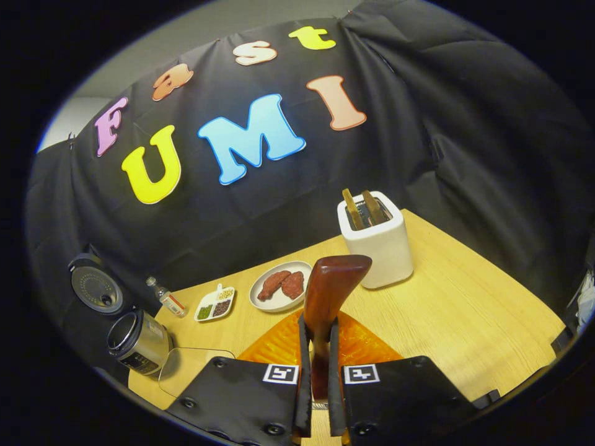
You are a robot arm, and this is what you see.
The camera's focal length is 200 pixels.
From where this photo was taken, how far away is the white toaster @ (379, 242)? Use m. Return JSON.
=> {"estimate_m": 0.331}
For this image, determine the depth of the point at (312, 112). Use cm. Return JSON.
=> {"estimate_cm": 67.7}
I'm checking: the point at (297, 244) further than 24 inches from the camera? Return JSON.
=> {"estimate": true}
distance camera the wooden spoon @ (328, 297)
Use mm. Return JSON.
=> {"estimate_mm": 96}
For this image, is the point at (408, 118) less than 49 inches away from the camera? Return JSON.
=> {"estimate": true}
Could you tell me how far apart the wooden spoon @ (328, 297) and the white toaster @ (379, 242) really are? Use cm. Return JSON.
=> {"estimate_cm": 26.7}
